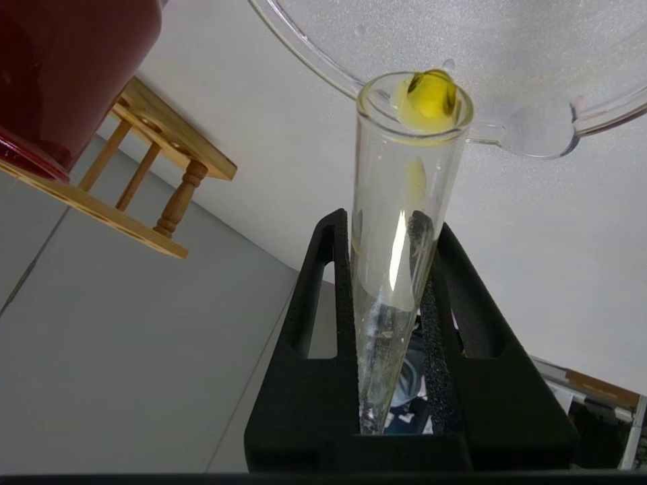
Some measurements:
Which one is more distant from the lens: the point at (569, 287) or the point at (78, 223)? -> the point at (78, 223)
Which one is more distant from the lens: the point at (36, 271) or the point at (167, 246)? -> the point at (36, 271)
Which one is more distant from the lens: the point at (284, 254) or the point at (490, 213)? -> the point at (284, 254)
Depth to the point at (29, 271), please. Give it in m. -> roughly 0.472 m
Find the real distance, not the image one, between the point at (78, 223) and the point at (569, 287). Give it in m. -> roughly 0.491 m
